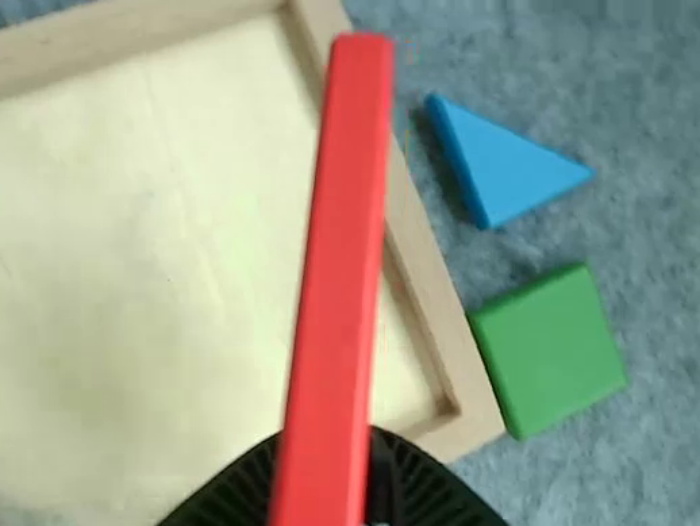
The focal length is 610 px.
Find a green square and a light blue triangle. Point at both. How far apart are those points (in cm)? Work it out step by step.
Green square: at (550, 349), depth ≈ 15.7 cm
Light blue triangle: at (506, 171), depth ≈ 15.1 cm
Difference across the image ≈ 4.6 cm
Depth difference = 15.7 − 15.1 = 0.6 cm
Total distance = √(difference across the image² + depth difference²) = √(4.6² + 0.6²) = 4.6 cm
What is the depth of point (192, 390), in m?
0.140
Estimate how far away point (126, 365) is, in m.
0.136
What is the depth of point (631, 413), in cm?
17.6
